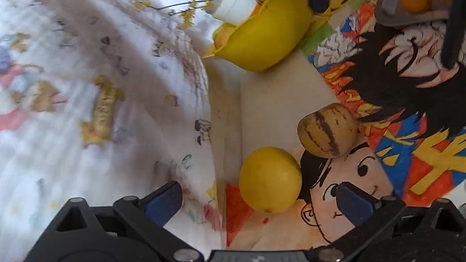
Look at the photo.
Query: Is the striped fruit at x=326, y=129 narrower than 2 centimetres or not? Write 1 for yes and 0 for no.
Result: 0
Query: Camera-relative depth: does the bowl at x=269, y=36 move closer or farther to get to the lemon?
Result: closer
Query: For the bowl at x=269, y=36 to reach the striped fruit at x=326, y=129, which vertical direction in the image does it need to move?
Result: down
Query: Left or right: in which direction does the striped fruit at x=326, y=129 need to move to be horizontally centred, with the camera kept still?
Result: left
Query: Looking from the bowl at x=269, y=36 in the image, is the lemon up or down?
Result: down
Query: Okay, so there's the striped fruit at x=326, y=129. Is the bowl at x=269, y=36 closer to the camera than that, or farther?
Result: farther
